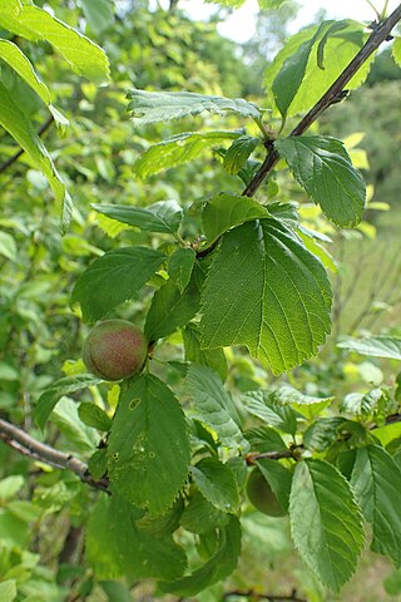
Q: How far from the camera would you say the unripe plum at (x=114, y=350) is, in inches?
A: Approx. 12.5 inches
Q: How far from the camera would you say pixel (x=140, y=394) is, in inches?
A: Approx. 12.5 inches
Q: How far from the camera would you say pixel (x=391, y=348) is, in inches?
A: Approx. 14.2 inches
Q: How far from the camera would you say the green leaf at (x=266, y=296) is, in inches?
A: Approx. 11.6 inches
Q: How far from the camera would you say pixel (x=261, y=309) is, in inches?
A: Approx. 11.5 inches
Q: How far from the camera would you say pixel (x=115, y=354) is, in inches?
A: Approx. 12.5 inches
